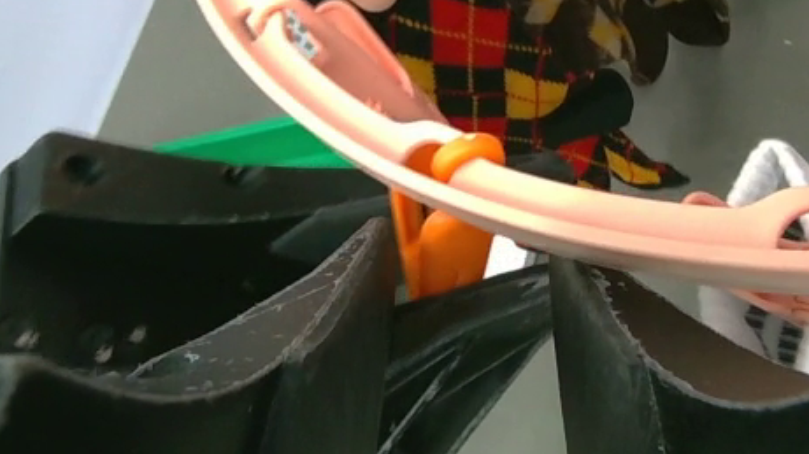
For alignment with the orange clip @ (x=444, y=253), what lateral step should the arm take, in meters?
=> left by 0.006 m
